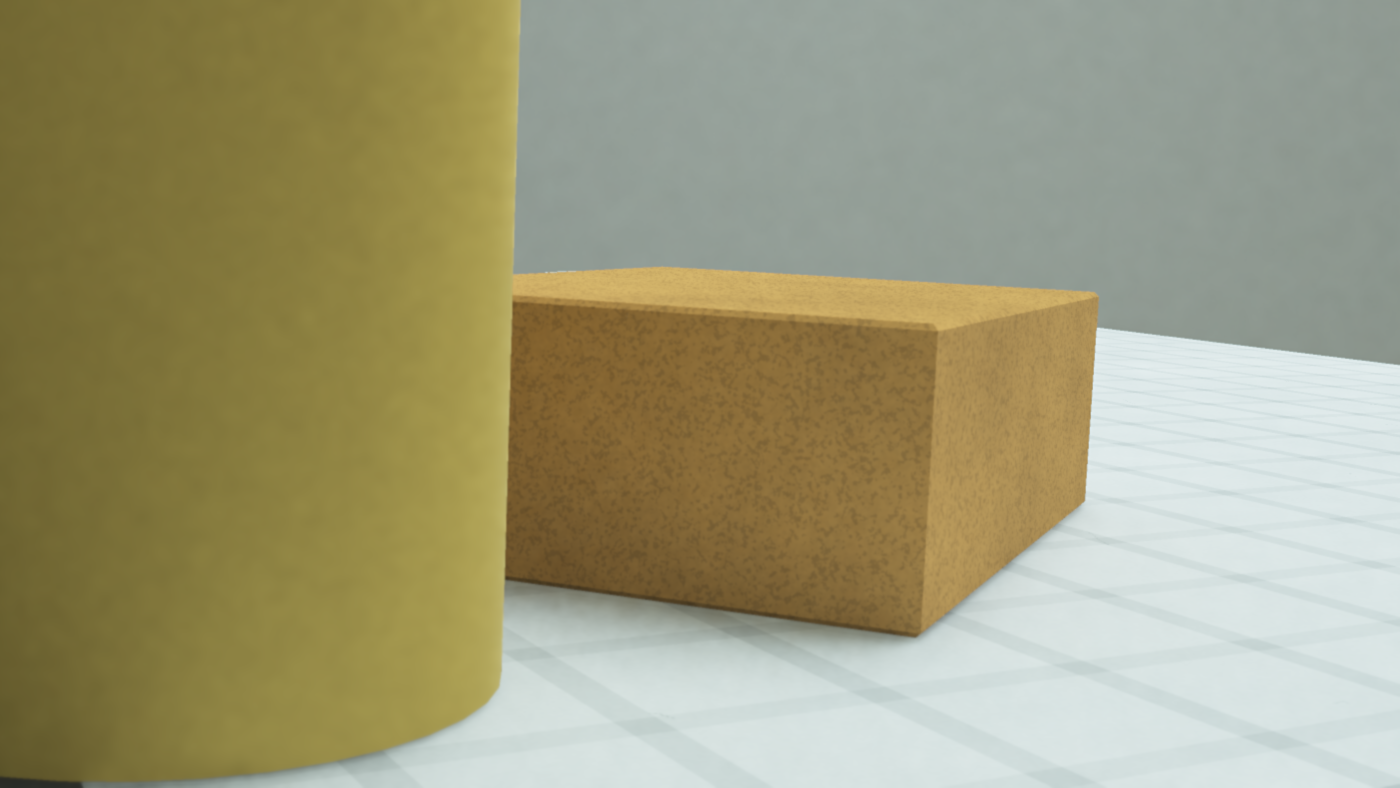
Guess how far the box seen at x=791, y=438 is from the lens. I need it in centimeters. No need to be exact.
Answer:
21
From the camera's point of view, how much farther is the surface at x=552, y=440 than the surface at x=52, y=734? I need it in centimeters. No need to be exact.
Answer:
8
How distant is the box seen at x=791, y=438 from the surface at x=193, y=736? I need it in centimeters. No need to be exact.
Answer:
9
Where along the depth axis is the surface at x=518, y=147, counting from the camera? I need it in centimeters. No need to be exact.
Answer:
340
